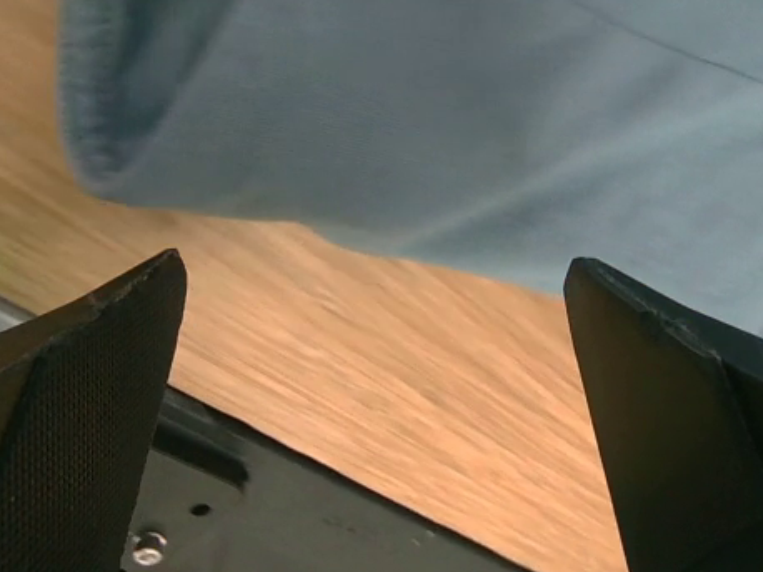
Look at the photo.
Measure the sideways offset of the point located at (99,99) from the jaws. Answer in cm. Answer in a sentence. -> The lateral shift required before the jaws line up with the point located at (99,99) is 5.9 cm to the left.
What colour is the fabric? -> Greyish blue
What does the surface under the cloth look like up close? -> It has a streaky wood grain running across it.
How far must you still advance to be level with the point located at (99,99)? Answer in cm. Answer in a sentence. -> In the pointing direction, the distance still to close between the jaws and the point located at (99,99) is 2.3 cm.
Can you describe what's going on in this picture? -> A piece of cloth lies across a wooden surface, seen from close above between two dark gripper fingers. Along the bottom there is a dark metal-looking part with a shiny screw and a small hole. The picture is a bit blurry.
